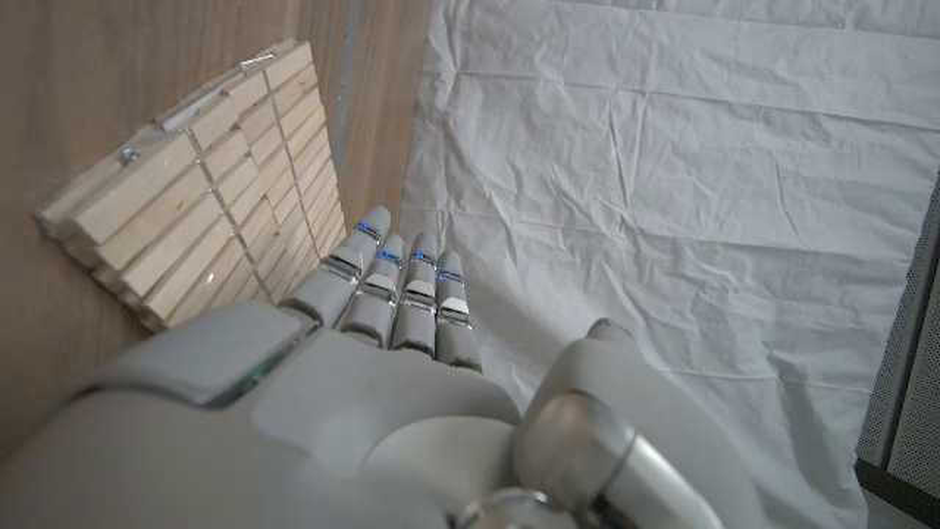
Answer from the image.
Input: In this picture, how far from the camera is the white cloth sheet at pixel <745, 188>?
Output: About 0.515 m.
